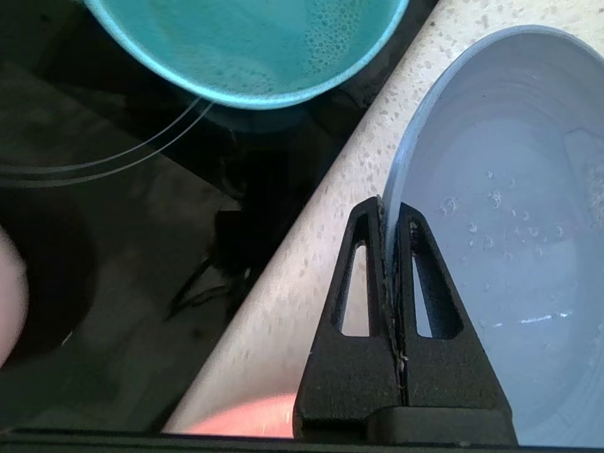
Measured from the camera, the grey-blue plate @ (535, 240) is 188 mm away.
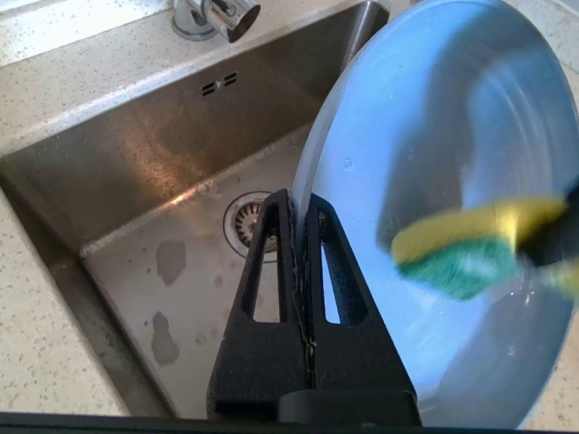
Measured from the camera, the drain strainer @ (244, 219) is 575 mm away.
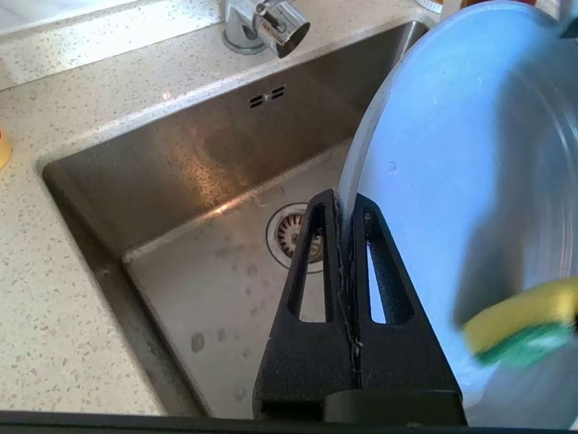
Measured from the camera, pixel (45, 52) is 378 mm away.
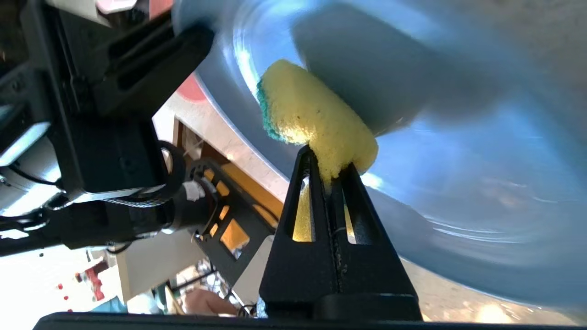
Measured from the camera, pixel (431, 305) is 299 mm away.
